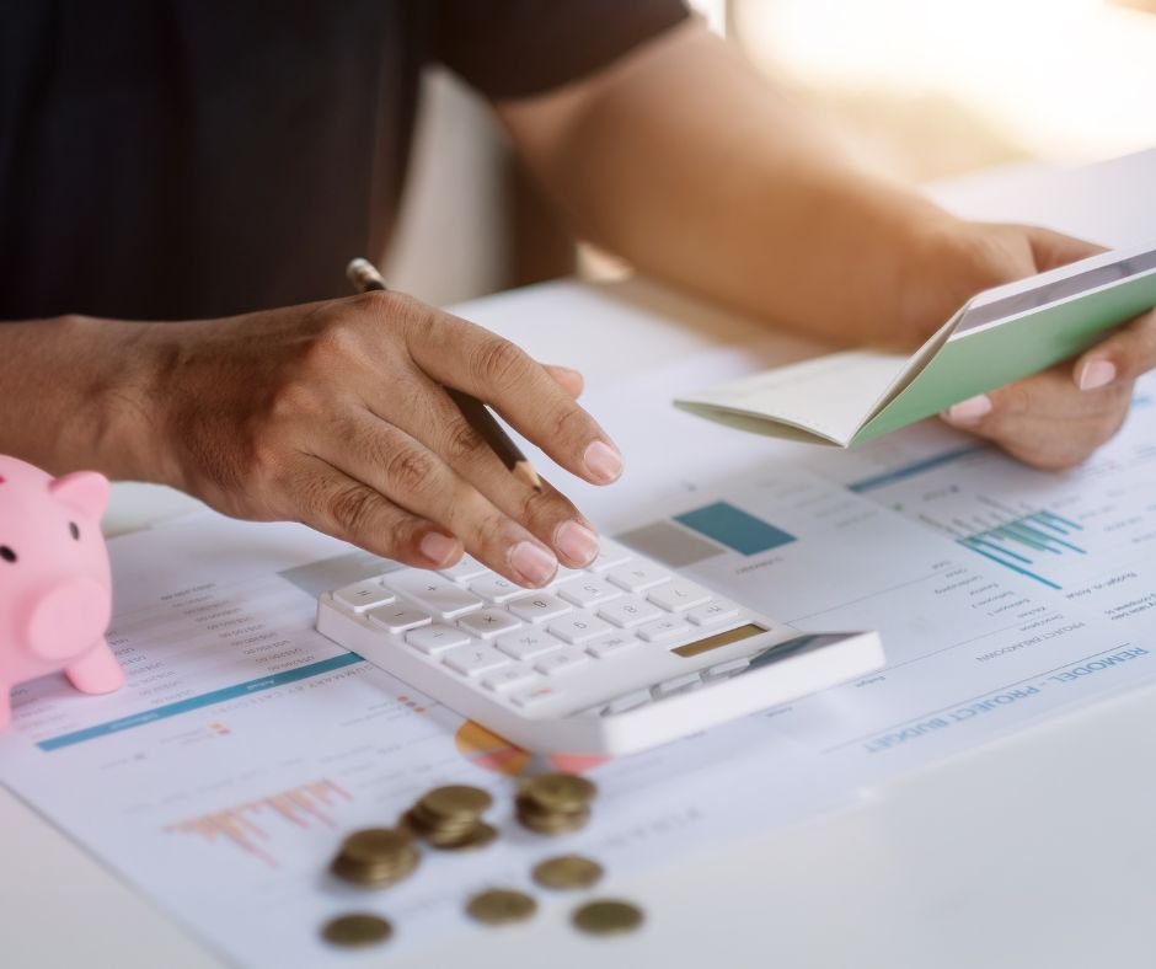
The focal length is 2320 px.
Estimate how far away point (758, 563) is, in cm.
81.2
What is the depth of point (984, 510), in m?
0.85
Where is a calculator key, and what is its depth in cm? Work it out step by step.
Pixel: (434, 593)
Endpoints: (387, 577), (480, 608)
Apparent size = √((480 - 387)² + (608 - 577)²) = 98 px
Physical size ≈ 3.2 cm
Depth = focal length × physical size / apparent size = 2320 × 3.2 / 98 = 75.8 cm
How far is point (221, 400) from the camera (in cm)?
80.6
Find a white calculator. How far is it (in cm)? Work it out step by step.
Pixel: (583, 652)
Endpoints: (317, 627), (878, 667)
Apparent size = √((878 - 317)² + (667 - 627)²) = 562 px
Physical size ≈ 17.5 cm
Depth = focal length × physical size / apparent size = 2320 × 17.5 / 562 = 72.2 cm
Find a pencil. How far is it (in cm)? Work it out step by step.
Pixel: (461, 399)
Endpoints: (351, 261), (540, 490)
Apparent size = √((540 - 351)² + (490 - 261)²) = 297 px
Physical size ≈ 10.1 cm
Depth = focal length × physical size / apparent size = 2320 × 10.1 / 297 = 78.9 cm
